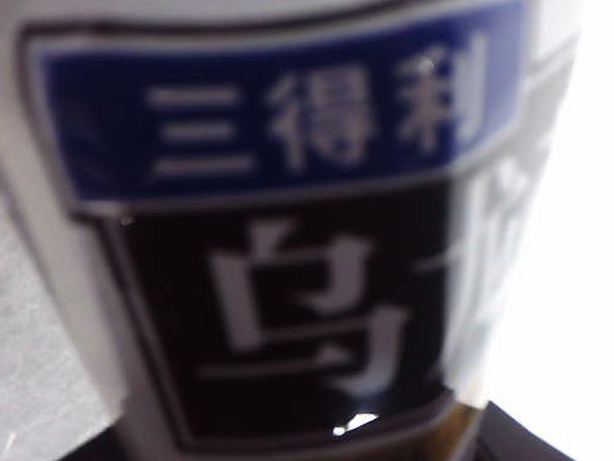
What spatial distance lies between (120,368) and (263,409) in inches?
0.92

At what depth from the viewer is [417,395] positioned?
0.075 metres

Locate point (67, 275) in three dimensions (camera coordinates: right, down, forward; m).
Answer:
(-0.118, 0.023, 0.280)

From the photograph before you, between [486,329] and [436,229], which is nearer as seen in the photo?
[436,229]

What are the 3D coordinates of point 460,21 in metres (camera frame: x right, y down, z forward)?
(0.053, -0.073, 0.196)

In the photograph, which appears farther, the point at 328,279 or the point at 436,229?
the point at 436,229

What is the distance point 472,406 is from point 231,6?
101 mm

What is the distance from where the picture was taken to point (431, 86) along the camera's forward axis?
0.503ft

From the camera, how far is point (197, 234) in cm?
7.2

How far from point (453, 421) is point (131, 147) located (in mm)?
59

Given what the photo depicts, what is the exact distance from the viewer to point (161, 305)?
0.073 m

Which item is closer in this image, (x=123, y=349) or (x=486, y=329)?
(x=123, y=349)

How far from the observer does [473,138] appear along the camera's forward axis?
205 mm

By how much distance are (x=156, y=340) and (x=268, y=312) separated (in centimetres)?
1.6

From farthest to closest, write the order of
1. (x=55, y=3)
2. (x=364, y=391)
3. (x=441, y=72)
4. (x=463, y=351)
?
(x=463, y=351)
(x=441, y=72)
(x=55, y=3)
(x=364, y=391)

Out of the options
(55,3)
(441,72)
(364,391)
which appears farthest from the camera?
(441,72)

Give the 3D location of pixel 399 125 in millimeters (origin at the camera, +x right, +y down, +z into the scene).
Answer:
(20, -23, 120)

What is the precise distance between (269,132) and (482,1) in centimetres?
17.6

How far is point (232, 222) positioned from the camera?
7.1 cm

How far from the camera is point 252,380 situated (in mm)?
69

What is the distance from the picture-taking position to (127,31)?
0.131 m

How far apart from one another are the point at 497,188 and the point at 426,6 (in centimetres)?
8.9

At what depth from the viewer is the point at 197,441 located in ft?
0.232
